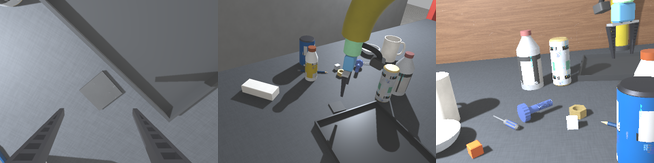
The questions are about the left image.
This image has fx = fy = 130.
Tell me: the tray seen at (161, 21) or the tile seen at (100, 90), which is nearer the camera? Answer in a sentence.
The tray is closest.

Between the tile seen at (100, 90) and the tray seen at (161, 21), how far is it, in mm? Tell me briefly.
Approximately 123 mm.

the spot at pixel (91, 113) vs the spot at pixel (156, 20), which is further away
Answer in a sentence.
The spot at pixel (91, 113) sits farther back.

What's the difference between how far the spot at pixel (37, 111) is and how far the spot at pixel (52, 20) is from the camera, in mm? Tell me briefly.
46 mm.

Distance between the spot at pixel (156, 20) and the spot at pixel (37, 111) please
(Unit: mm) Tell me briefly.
About 219 mm, straight-line.

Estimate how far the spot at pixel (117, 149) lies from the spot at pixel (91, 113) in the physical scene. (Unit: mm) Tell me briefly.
Roughly 86 mm.

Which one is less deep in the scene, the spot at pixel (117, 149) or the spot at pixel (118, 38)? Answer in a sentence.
That's the spot at pixel (118, 38).

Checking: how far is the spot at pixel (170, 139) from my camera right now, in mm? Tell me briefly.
Estimated at 244 mm.

